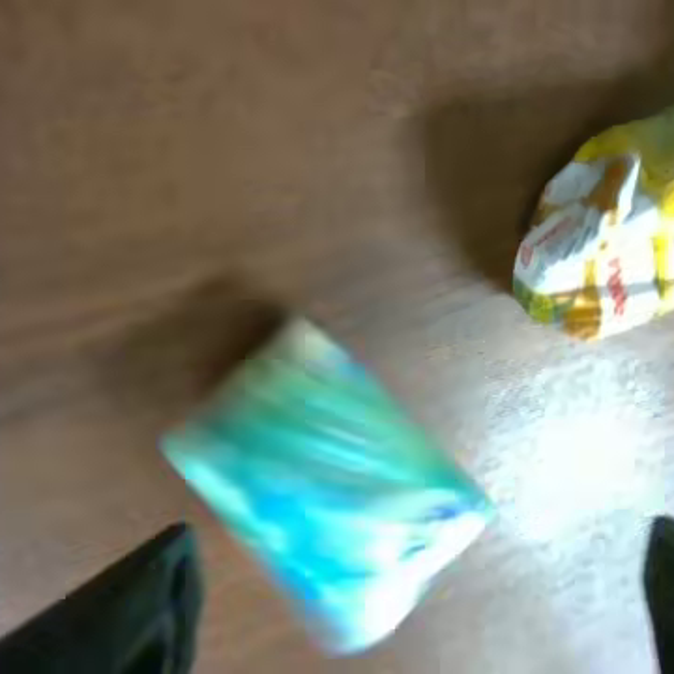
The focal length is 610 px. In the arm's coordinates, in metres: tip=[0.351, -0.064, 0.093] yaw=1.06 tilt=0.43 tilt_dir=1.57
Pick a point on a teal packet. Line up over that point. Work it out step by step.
Teal packet: at (322, 483)
Where the gripper would land: (328, 413)
Offset right in the picture ≈ -0.003 m
Offset up in the picture ≈ -0.015 m
Picture right, in the arm's axes = (cos(yaw), sin(yaw)) = (cos(1.06), sin(1.06)) = (0.489, 0.872)
Picture up, in the arm's axes = (-sin(yaw), cos(yaw)) = (-0.872, 0.489)
Move = offset right × picture right + offset up × picture up = -0.003 × (0.489, 0.872) + (-0.015) × (-0.872, 0.489) = (0.012, -0.010) m
Goal = tip + move = (0.351, -0.064) + (0.012, -0.010) = (0.363, -0.074) m
Length of the move = √(0.012² + (-0.010)²) = 0.016 m
Lined up before the move (within 0.02 m)? 0.016 < 0.02, so yes
